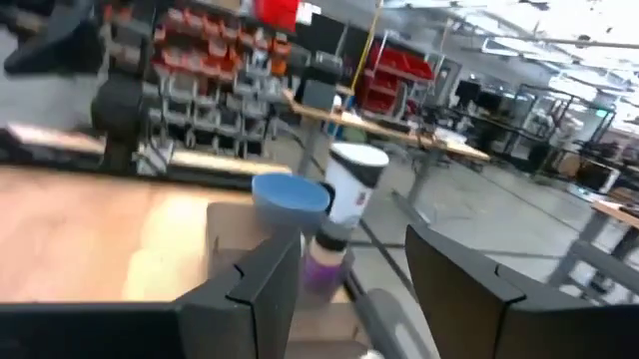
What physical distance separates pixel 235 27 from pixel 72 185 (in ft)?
5.773

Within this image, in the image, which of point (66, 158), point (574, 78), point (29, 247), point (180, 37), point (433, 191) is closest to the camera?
point (29, 247)

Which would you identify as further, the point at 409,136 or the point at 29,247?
the point at 409,136

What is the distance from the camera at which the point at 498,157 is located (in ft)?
18.200

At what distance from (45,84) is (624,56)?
7390mm

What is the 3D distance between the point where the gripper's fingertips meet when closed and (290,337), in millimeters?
332

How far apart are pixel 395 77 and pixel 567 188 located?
3390mm

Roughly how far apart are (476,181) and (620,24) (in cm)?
303.4

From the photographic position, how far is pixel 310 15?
459.9 centimetres

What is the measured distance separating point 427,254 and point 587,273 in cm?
302.6

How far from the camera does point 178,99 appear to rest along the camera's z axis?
2.098m

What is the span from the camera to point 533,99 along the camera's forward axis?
17.049 feet

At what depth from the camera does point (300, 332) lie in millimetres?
402

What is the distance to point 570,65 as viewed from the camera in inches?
198.37

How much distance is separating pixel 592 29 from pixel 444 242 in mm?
6613

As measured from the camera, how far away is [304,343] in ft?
1.271

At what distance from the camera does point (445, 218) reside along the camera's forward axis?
3.252m

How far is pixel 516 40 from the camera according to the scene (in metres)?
5.105

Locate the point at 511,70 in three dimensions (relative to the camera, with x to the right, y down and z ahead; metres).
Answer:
(3.135, -1.828, 5.263)

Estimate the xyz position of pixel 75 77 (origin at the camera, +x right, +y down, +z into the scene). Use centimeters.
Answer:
(-22.3, -9.4, 28.8)

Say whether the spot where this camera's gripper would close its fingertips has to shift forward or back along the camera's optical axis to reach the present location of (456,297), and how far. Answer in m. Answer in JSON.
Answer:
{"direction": "back", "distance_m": 0.035}

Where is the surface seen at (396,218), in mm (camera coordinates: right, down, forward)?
(694, 348, 2965)

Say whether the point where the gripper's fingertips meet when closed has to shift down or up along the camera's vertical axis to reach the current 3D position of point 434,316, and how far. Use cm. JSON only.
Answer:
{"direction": "down", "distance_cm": 1.7}

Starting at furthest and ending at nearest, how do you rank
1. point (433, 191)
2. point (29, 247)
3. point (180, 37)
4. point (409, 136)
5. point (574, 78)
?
point (574, 78), point (433, 191), point (409, 136), point (180, 37), point (29, 247)

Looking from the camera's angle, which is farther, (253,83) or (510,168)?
(510,168)

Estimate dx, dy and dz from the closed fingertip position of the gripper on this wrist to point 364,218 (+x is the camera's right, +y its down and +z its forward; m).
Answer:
(0.363, 0.306, 2.660)
